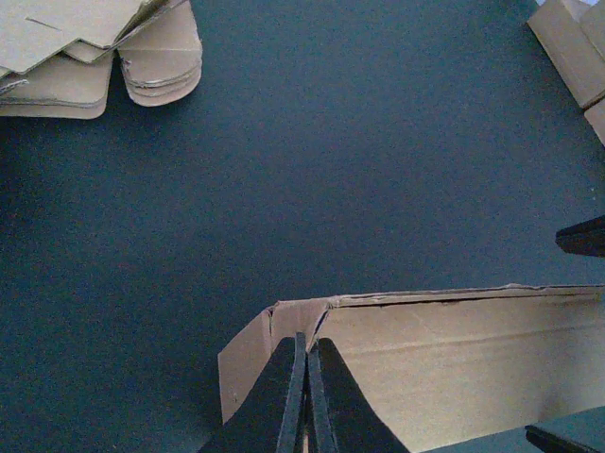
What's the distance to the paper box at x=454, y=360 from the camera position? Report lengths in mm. 133 mm
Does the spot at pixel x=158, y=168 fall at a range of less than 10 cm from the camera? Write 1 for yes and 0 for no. 0
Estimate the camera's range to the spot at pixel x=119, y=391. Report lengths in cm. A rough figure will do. 17 cm
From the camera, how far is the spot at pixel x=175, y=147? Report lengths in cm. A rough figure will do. 24 cm
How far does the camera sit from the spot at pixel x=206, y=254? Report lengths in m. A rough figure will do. 0.22 m
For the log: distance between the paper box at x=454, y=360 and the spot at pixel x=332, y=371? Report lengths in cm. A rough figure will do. 8 cm
